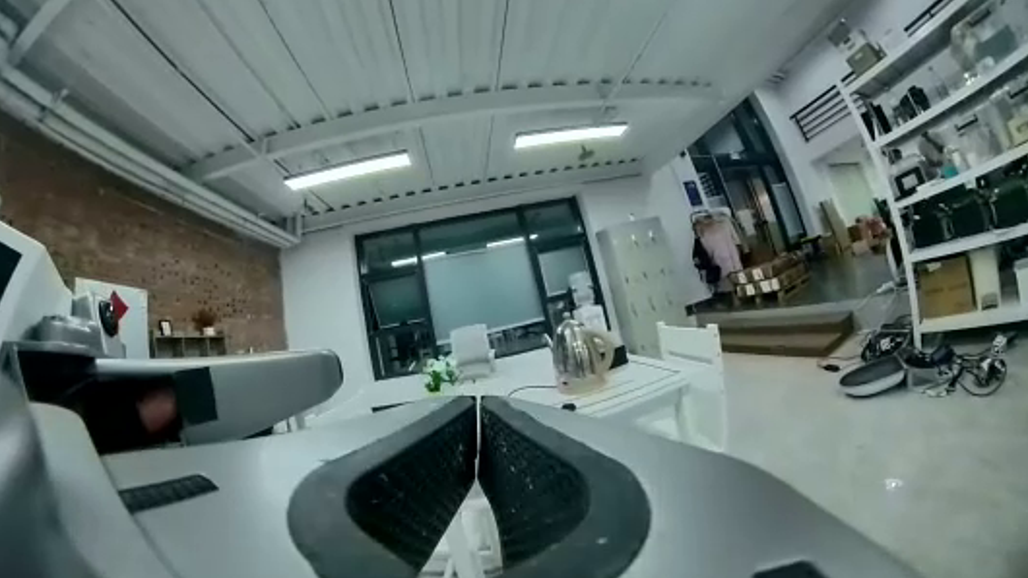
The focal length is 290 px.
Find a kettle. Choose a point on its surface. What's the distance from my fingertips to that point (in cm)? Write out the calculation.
Where the fingertips would meet: pixel (461, 392), depth ~ 10.7 cm
Kettle: pixel (580, 352), depth ~ 80.3 cm
Forward = object depth - fingertip depth = 80.3 - 10.7 = 69.6 cm
Right of the fingertips ~ 30.2 cm
Down from the fingertips ~ 23.2 cm
Total distance = sqrt(forward**2 + right**2 + down**2) = sqrt(69.6**2 + 30.2**2 + 23.2**2) = 79.3 cm
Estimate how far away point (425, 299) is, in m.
4.211
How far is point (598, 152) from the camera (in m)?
3.898
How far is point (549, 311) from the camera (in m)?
4.221
